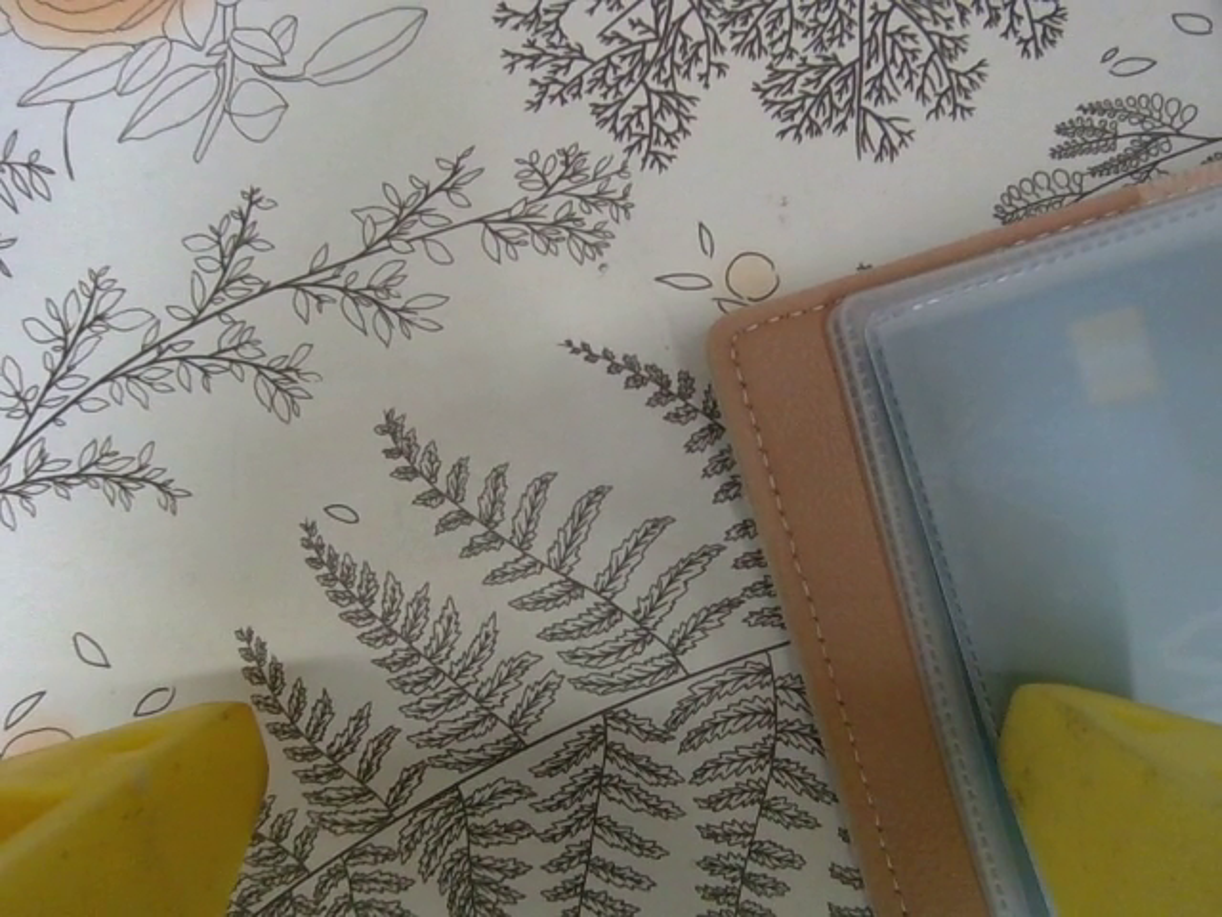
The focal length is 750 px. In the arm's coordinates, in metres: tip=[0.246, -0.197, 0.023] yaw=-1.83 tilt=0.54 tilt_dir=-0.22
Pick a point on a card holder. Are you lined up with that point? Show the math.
Card holder: pixel (793, 575)
Where the gripper would land: (633, 711)
Error right in the picture: about 0.022 m
Error up in the picture: about 0.018 m
Picture right, in the arm's axes = (cos(yaw), sin(yaw)) = (cos(-1.83), sin(-1.83)) = (-0.256, -0.967)
Picture up, in the arm's axes = (-sin(yaw), cos(yaw)) = (0.967, -0.256)
Move = error right * picture right + error up * picture up = 0.022 * (-0.256, -0.967) + 0.018 * (0.967, -0.256) = (0.012, -0.026) m
Goal = tip + move = (0.246, -0.197) + (0.012, -0.026) = (0.258, -0.223) m
Distance to move = sqrt(0.012^2 + (-0.026)^2) = 0.029 m
Lined up (within 0.02 m)? 0.029 >= 0.02, so no
